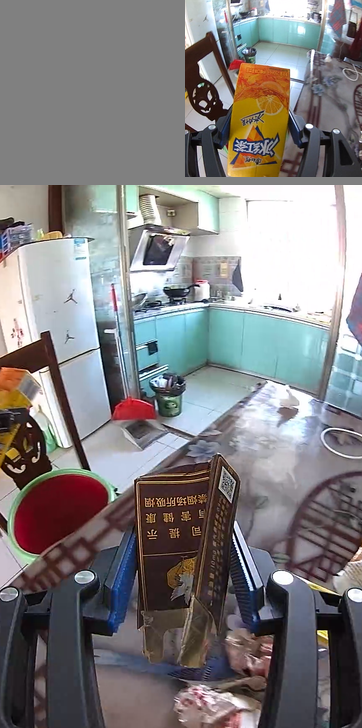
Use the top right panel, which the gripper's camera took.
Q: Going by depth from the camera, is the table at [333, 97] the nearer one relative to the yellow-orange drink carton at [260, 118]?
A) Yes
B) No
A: B
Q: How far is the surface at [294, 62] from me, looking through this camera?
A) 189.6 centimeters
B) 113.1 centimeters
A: A
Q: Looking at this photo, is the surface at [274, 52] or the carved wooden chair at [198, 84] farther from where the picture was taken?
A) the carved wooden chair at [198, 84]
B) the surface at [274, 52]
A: B
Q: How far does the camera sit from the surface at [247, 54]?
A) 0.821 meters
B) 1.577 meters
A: B
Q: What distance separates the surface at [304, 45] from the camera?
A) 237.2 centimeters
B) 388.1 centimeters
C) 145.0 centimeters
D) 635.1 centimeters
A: A
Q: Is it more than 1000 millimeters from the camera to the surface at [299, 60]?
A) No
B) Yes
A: B
